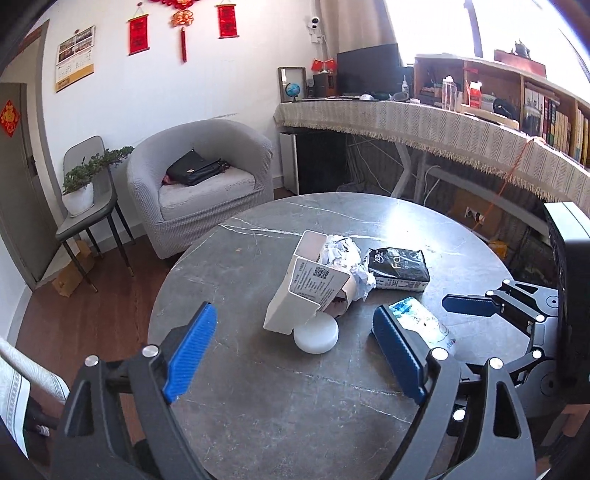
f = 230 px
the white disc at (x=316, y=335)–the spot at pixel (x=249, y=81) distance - 168.8 centimetres.
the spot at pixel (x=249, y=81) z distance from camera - 128.5 centimetres.
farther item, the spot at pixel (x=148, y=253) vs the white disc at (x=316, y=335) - The spot at pixel (x=148, y=253).
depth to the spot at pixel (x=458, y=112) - 62.5 centimetres.
